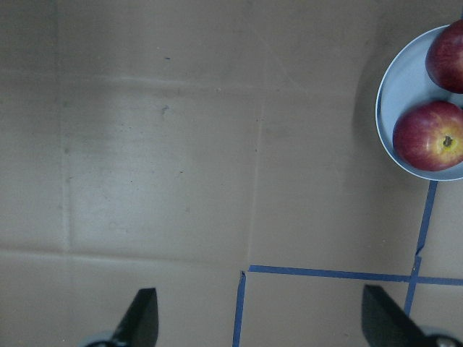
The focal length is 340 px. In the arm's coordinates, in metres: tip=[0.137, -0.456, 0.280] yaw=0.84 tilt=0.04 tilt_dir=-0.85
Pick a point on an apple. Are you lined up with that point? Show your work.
Apple: pixel (428, 131)
Going straight down, the gripper lands at: (244, 187)
Error right in the image ≈ 0.194 m
Error up in the image ≈ 0.069 m
Image right, in the arm's axes = (cos(yaw), sin(yaw)) = (cos(0.84), sin(0.84)) = (0.667, 0.745)
Image up, in the arm's axes = (-sin(yaw), cos(yaw)) = (-0.745, 0.667)
Move = error right · image right + error up · image up = 0.194 · (0.667, 0.745) + 0.069 · (-0.745, 0.667) = (0.078, 0.191) m
Target = tip + move = (0.137, -0.456) + (0.078, 0.191) = (0.215, -0.265) m
Distance to move = √(0.078² + 0.191²) = 0.206 m
Lined up (within 0.02 m)? 0.206 ≥ 0.02, so no
